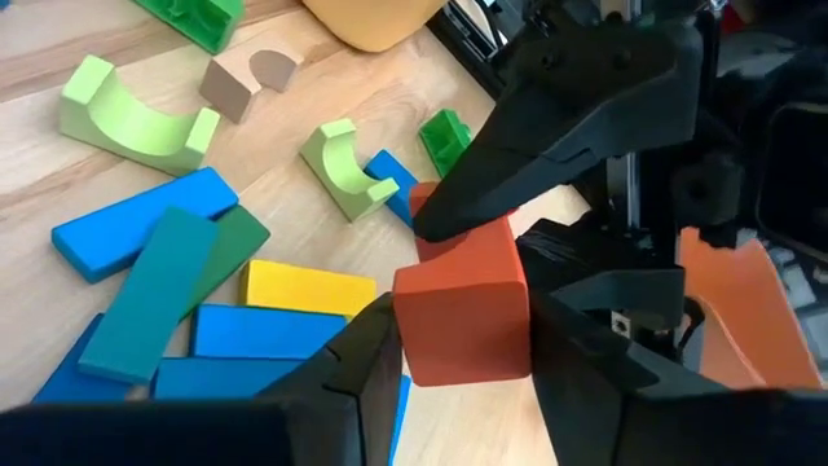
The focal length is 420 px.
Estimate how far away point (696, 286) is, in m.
0.511
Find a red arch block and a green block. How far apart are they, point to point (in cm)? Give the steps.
Red arch block: pixel (461, 299), depth ≈ 9.2 cm
Green block: pixel (122, 355), depth ≈ 15.1 cm
Gap across the image ≈ 12.1 cm
Depth gap = 15.1 - 9.2 = 5.9 cm
Distance = sqrt(gap across the image^2 + depth gap^2) = sqrt(12.1^2 + 5.9^2) = 13.5 cm
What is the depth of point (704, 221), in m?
0.138
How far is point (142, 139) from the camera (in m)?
0.209
